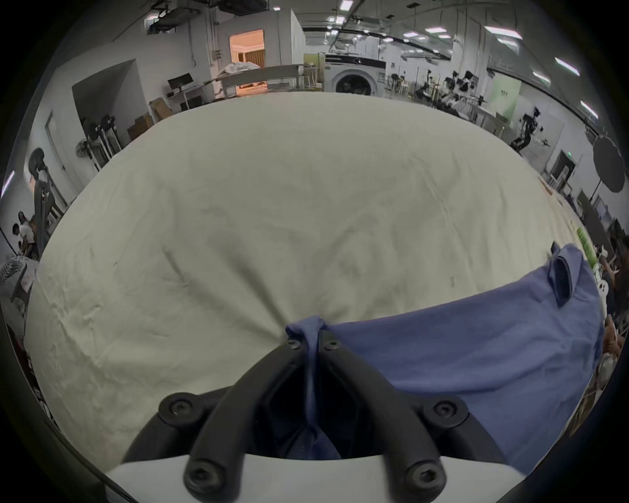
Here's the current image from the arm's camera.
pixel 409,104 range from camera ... 553 millimetres.
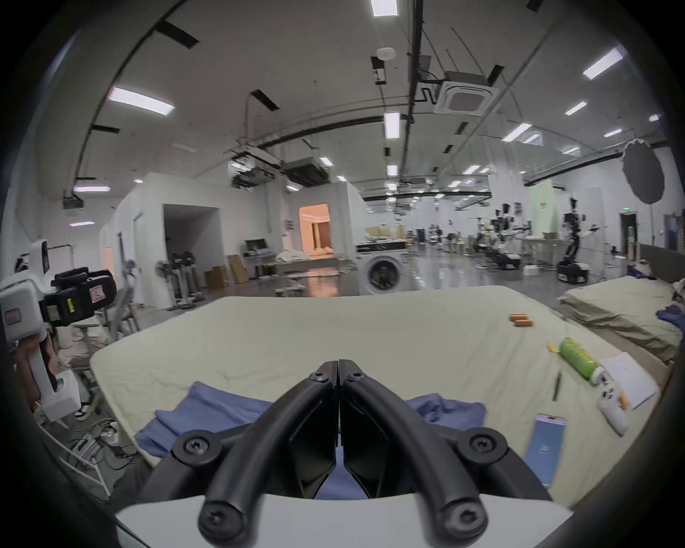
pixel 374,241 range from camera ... 2293 millimetres.
